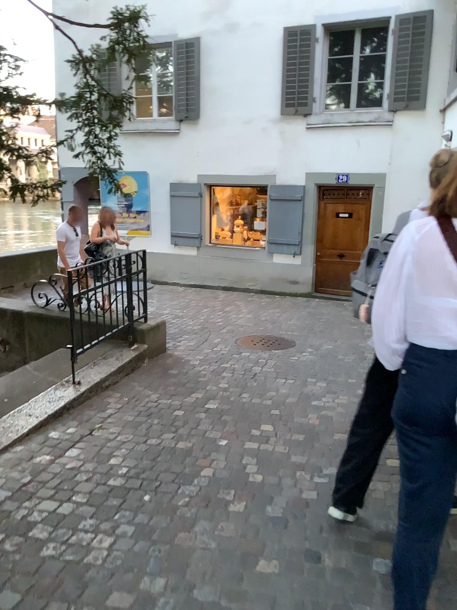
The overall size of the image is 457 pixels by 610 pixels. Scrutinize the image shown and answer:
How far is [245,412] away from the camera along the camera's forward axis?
3818mm

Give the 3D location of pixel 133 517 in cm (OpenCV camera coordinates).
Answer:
(-46, 107, 249)

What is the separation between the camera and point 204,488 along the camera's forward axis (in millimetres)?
2744

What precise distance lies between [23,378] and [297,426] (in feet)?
7.67

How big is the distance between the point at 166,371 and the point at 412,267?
3631 mm

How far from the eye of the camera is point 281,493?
2689 millimetres

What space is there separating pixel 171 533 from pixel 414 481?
1251 mm

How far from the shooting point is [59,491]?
8.93 feet

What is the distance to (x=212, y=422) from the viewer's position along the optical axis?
3.64m

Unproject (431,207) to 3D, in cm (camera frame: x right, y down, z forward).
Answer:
(60, -27, 149)

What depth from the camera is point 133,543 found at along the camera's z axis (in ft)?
7.49

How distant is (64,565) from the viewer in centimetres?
213

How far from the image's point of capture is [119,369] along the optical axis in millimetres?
4680

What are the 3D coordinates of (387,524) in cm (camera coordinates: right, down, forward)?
(77, 109, 244)

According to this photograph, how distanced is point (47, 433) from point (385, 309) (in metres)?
2.67

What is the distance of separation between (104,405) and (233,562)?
209cm

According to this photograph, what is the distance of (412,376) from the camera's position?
1517 mm
